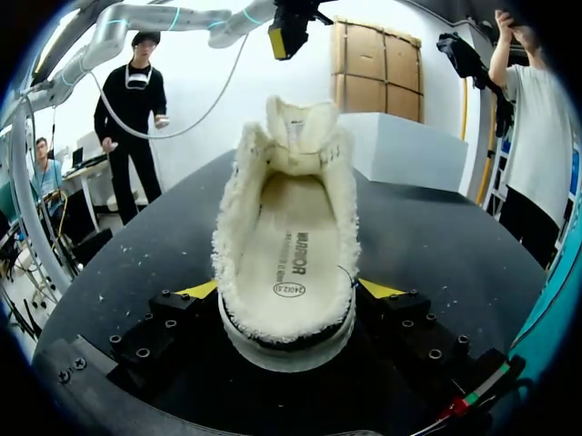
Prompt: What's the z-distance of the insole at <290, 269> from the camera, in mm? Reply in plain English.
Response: Looking through the camera, the insole at <290, 269> is about 114 mm away.

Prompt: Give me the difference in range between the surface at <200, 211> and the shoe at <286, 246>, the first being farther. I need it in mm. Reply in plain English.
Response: The range offset of the surface at <200, 211> beyond the shoe at <286, 246> is 92 mm.

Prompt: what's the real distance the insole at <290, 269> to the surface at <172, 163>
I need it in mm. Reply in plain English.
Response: The distance of the insole at <290, 269> from the surface at <172, 163> is about 1885 mm.

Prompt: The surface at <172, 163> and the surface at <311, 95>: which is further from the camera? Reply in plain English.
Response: Of the surface at <172, 163> and the surface at <311, 95>, the one sitting further away is the surface at <172, 163>.

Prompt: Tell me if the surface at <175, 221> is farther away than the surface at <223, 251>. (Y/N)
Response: Y

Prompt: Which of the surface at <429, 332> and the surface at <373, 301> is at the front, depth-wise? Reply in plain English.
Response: Of the surface at <429, 332> and the surface at <373, 301>, nearest the camera position is the surface at <429, 332>.

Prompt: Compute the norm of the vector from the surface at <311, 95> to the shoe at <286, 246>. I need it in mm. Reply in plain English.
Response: The 3D distance between the surface at <311, 95> and the shoe at <286, 246> comes to 1519 mm.

